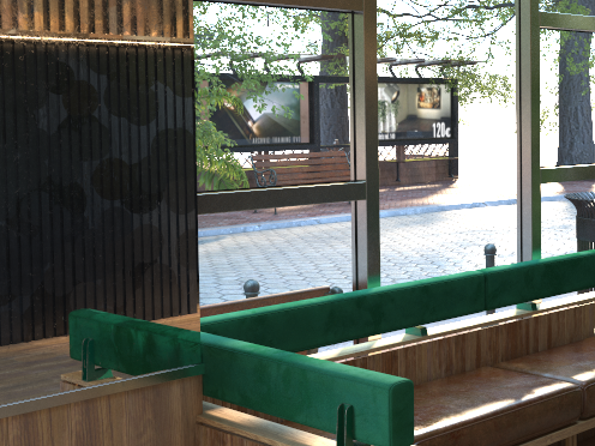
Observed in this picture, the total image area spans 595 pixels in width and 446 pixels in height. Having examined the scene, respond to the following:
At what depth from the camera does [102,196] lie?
2.93 meters

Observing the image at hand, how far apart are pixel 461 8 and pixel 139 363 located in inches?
83.0

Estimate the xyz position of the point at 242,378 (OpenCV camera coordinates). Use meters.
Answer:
(-0.14, 0.42, 3.00)

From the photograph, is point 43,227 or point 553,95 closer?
point 43,227

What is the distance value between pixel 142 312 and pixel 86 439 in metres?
0.35

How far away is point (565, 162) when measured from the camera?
4821mm

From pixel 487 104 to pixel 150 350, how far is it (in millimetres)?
2036

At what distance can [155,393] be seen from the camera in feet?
10.1

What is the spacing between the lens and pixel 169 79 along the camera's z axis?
3021mm

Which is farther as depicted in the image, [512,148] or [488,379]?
[512,148]

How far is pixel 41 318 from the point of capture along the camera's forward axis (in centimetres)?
285

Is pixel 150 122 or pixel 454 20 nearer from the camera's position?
pixel 150 122

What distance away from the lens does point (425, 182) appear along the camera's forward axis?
4264 mm

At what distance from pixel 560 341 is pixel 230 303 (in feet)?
5.28

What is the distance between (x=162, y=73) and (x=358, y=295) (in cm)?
120

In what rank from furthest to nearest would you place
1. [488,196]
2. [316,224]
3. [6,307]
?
[488,196]
[316,224]
[6,307]

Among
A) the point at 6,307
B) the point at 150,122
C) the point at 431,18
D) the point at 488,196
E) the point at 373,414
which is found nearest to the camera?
the point at 373,414

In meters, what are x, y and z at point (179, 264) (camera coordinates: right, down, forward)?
(-0.32, 0.11, 3.08)

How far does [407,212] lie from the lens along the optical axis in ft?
13.8

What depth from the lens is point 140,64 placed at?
9.72 feet

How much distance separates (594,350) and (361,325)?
116 cm

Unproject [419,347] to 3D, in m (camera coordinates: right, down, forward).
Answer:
(0.46, 0.47, 4.03)

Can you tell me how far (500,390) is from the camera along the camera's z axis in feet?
12.6
